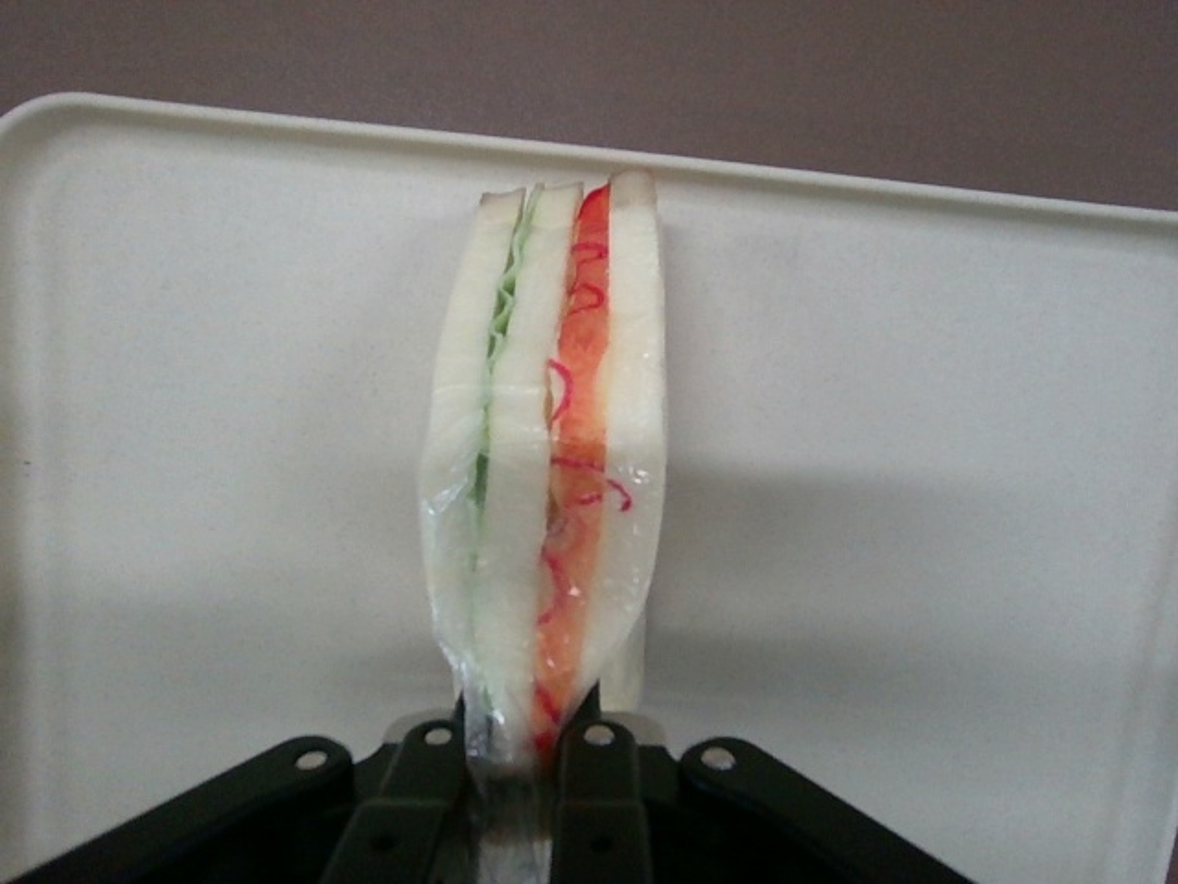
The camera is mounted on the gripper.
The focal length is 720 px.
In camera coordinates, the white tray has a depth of 224 millimeters.
